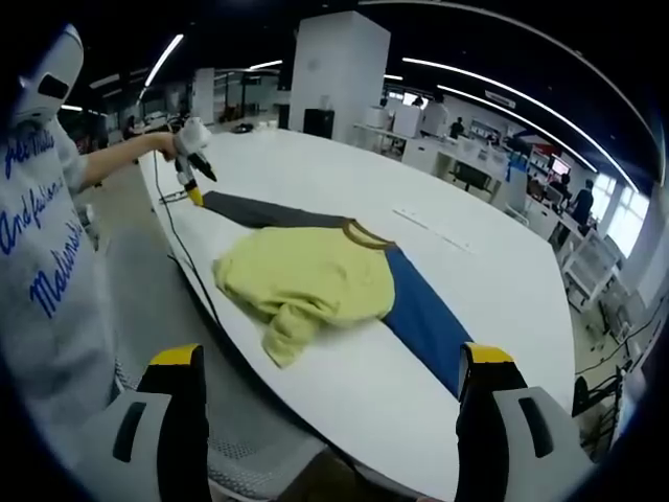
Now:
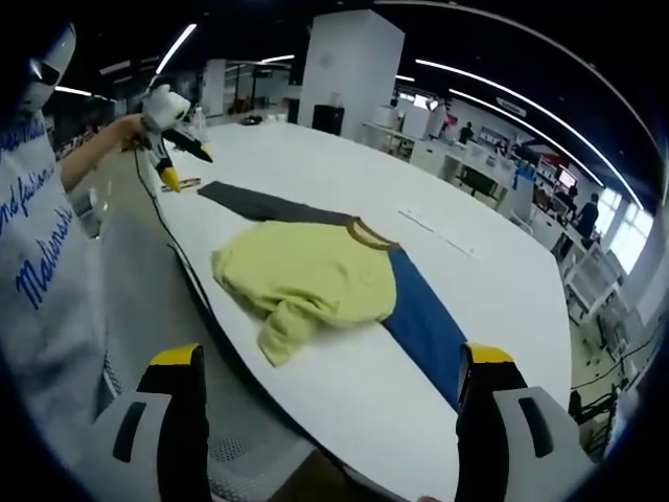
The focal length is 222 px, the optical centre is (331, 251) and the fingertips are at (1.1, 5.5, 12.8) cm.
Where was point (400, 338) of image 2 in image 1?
[401, 334]
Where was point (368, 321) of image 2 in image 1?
[368, 319]
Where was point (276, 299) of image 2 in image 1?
[278, 303]
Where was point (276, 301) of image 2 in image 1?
[278, 305]
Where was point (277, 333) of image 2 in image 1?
[281, 335]
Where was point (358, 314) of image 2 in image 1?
[358, 313]
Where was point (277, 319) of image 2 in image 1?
[281, 322]
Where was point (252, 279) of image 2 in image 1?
[254, 285]
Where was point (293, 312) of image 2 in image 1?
[296, 314]
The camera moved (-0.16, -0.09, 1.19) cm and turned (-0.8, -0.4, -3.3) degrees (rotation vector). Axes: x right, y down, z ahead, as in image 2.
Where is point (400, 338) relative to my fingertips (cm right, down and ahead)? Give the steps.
Match in image 1: (401, 334)
Lens distortion: small
Corrected for the turn = (401, 334) rotated by (0.8, 0.4, 3.3) degrees = (398, 335)
Parallax in y = 335 - 338 = -3 px, too small to triangulate
Depth ≈ 31.8 cm
Right of the camera ≈ 10.9 cm
Down from the camera ≈ 13.7 cm
Offset = (right, down, depth) - fingertips = (10.9, 13.7, 31.8) - (1.1, 5.5, 12.8) = (9.8, 8.2, 19.0) cm
Between the fingers? no
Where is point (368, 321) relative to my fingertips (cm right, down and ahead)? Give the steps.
Match in image 1: (368, 319)
Lens distortion: small
Corrected for the turn = (368, 319) rotated by (0.8, 0.4, 3.3) degrees = (366, 318)
Parallax in y = 318 - 321 = -3 px, too small to triangulate
Depth ≈ 33.7 cm
Right of the camera ≈ 5.9 cm
Down from the camera ≈ 11.2 cm
Offset = (right, down, depth) - fingertips = (5.9, 11.2, 33.7) - (1.1, 5.5, 12.8) = (4.8, 5.7, 20.9) cm
Between the fingers? no
